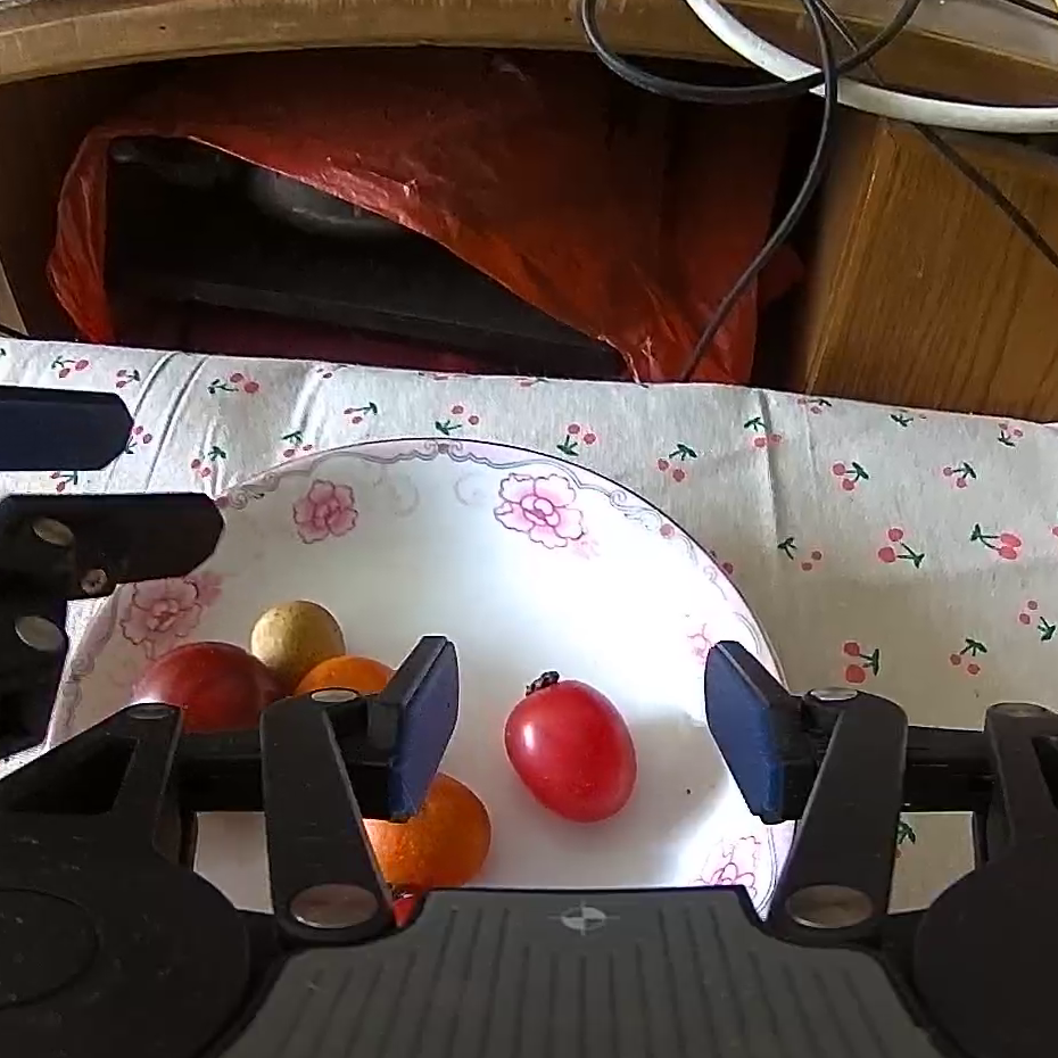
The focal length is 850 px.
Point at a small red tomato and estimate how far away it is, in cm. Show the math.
Location: (568, 743)
Opposite edges: (515, 706), (631, 794)
Size in pixels = √((631 - 515)² + (794 - 706)²) = 146 px
Physical size ≈ 3.4 cm
Depth = focal length × physical size / size in pixels = 850 × 3.4 / 146 = 19.8 cm
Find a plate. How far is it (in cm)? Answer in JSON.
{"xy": [536, 563], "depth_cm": 23.5}
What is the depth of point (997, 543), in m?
0.252
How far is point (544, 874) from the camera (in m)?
0.182
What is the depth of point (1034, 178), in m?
0.224
